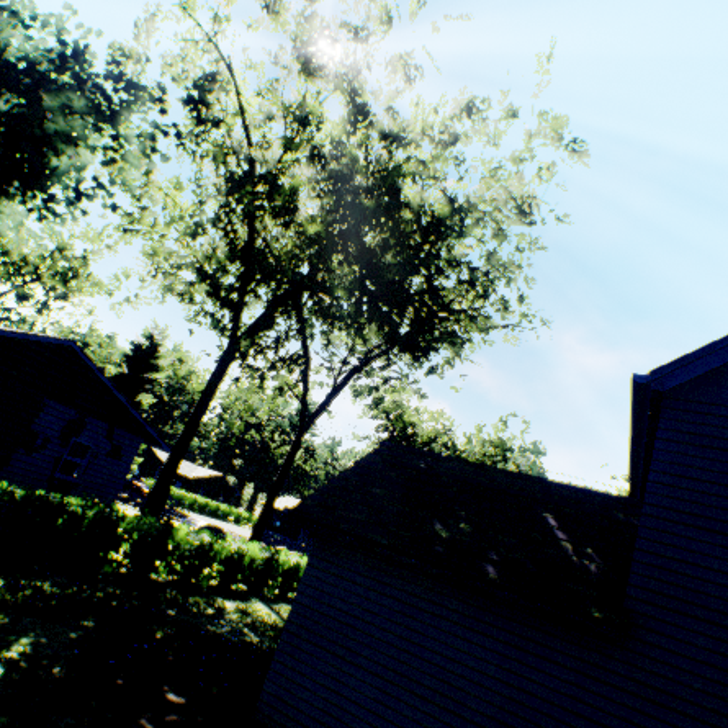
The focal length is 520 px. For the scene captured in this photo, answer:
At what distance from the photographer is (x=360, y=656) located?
26.8ft

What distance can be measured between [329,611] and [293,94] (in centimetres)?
2116

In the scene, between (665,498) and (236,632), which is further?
(236,632)

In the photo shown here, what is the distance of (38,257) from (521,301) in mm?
38735

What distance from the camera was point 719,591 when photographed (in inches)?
267

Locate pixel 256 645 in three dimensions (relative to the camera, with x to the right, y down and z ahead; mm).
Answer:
(-2866, 7422, 13212)

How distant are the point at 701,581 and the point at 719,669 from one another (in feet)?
3.42

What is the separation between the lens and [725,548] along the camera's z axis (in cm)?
695

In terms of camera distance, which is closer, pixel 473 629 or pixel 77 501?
pixel 473 629

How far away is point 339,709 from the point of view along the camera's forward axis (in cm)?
793

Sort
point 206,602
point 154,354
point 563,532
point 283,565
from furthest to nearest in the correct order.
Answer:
point 154,354 → point 283,565 → point 206,602 → point 563,532

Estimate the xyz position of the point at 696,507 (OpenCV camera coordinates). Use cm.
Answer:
(459, 202, 729)

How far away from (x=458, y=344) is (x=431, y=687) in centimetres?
2060

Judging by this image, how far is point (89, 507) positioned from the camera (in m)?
14.9

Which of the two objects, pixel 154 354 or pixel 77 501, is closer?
pixel 77 501

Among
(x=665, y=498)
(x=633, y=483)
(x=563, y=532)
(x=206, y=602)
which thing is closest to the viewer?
(x=665, y=498)

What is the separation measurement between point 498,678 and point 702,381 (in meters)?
5.31

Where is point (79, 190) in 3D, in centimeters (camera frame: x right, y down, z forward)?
(-1025, -616, 1892)

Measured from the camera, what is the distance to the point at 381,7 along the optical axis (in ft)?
64.4

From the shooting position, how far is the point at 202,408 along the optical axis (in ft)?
81.3

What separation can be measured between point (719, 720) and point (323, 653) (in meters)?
5.49

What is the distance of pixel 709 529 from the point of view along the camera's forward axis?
712 cm

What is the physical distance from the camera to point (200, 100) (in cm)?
2277
